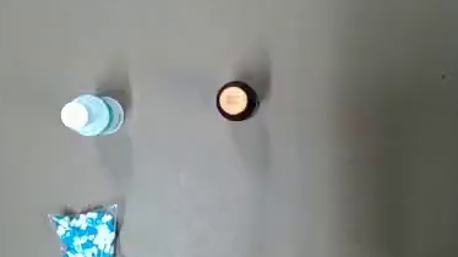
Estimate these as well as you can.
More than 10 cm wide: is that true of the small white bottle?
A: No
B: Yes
A
